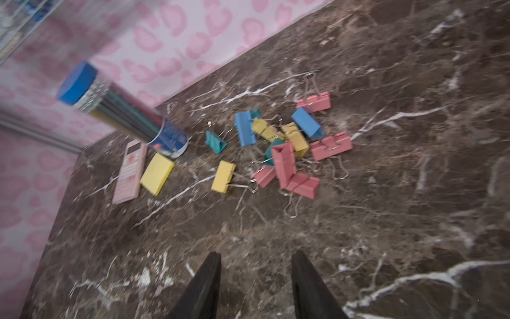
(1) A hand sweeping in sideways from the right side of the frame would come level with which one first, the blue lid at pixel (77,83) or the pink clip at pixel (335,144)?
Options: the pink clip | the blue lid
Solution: the pink clip
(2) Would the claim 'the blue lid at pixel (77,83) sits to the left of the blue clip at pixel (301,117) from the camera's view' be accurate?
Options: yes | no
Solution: yes
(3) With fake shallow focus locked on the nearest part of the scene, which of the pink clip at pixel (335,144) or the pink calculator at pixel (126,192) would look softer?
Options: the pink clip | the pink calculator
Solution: the pink calculator
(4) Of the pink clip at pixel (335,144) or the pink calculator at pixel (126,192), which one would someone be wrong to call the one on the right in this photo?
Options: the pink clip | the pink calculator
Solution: the pink calculator
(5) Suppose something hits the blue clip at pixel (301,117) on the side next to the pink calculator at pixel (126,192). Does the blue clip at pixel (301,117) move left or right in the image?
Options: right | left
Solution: right
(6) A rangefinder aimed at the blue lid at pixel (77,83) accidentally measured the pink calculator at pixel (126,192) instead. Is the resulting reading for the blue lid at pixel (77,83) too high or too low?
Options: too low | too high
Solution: too high
